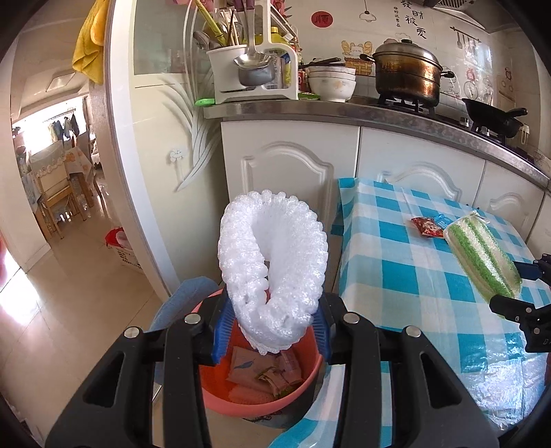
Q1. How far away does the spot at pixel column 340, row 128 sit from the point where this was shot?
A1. 47.9 centimetres

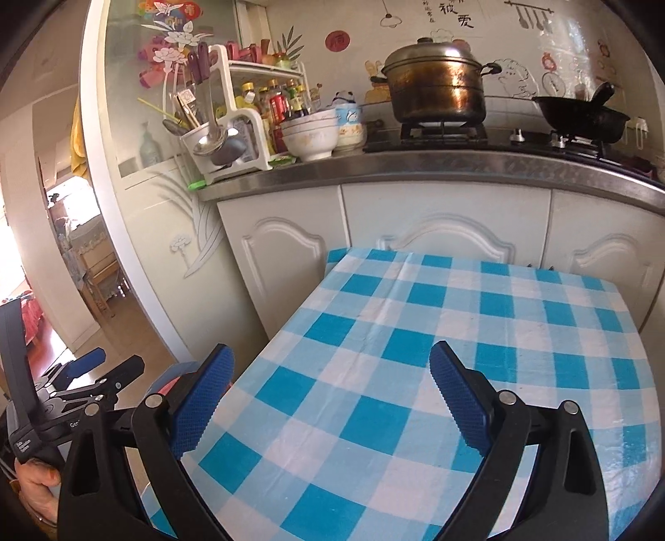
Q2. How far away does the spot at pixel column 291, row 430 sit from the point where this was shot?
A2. 22.7 centimetres

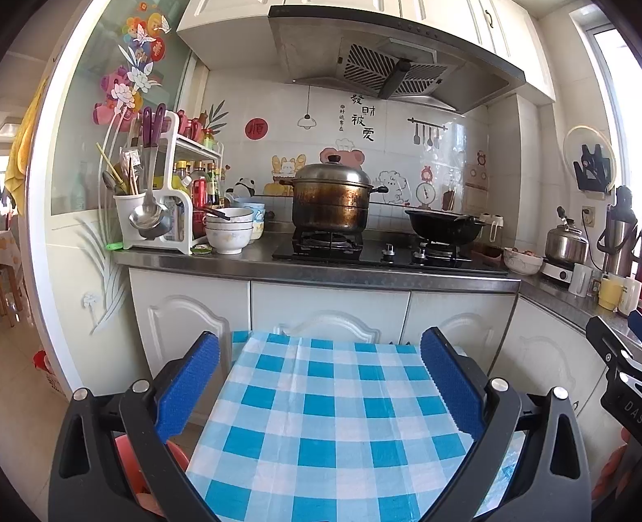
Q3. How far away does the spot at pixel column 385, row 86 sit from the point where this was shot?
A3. 80.8 centimetres

